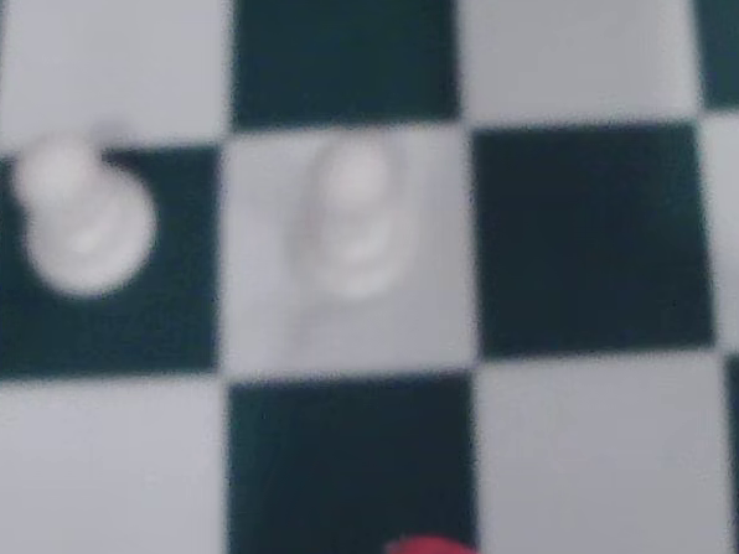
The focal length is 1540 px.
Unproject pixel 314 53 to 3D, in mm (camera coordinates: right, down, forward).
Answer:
(-9, -35, 241)

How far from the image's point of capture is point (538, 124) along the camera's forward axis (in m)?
0.235

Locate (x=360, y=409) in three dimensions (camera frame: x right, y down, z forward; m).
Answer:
(-0.001, 0.019, 0.223)

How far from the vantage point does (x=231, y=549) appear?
217mm

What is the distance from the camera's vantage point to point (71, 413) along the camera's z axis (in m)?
0.225

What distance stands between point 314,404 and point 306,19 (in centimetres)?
6.3

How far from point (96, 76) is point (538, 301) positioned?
0.079 m

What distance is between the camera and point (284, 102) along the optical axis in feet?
0.784

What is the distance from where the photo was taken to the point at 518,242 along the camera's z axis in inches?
9.05

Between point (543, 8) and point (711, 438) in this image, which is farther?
point (543, 8)

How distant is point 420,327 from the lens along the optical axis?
0.742 feet

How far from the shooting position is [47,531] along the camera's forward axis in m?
0.219

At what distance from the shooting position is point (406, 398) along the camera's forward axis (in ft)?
0.732

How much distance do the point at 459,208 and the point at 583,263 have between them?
21 millimetres

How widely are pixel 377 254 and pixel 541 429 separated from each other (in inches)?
1.37

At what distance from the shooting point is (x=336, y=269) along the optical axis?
0.730 feet

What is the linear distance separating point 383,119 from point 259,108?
0.019 metres

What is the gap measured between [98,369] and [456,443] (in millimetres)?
54

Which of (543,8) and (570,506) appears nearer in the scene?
(570,506)

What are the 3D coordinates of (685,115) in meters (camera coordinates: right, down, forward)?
(0.050, -0.025, 0.235)
